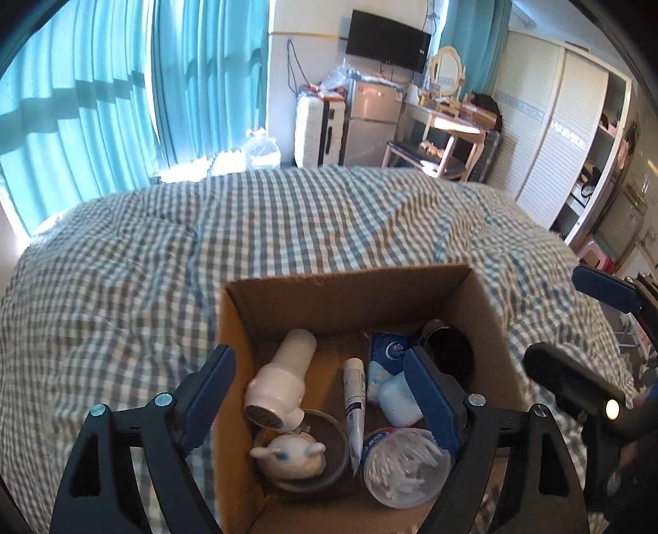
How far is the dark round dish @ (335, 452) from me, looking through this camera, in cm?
About 18.7 centimeters.
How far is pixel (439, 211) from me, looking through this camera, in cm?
About 44.3 centimeters.
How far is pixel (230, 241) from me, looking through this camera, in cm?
About 33.7 centimeters.
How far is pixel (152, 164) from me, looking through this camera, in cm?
About 148.7 centimeters.
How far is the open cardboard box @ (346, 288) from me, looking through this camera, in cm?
About 20.5 centimeters.
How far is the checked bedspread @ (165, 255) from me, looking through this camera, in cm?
About 31.6 centimeters.
